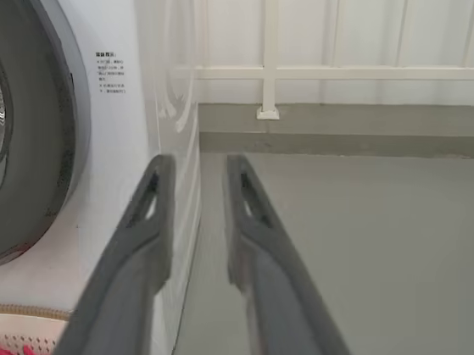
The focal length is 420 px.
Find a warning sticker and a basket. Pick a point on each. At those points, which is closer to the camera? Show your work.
Warning sticker: at (108, 63), depth ≈ 44.5 cm
Basket: at (14, 326), depth ≈ 59.9 cm
Depths: 44.5 < 59.9
Closer: warning sticker
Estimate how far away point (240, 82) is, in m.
1.524
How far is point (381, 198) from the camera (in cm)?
106.8
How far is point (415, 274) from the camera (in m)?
0.817
